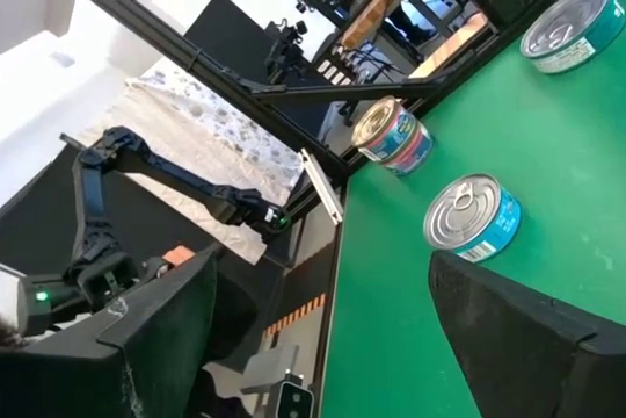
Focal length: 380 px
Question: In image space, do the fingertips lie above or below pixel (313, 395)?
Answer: In the picture, the fingertips are above pixel (313, 395).

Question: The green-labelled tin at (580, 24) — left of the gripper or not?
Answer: no

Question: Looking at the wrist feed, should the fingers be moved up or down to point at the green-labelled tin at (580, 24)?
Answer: Up in the wrist-cam view.

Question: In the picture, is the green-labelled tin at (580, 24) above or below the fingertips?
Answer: The green-labelled tin at (580, 24) appears above the fingertips in the picture.

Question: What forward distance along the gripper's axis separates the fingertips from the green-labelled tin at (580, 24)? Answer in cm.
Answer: 31.0 cm forward.

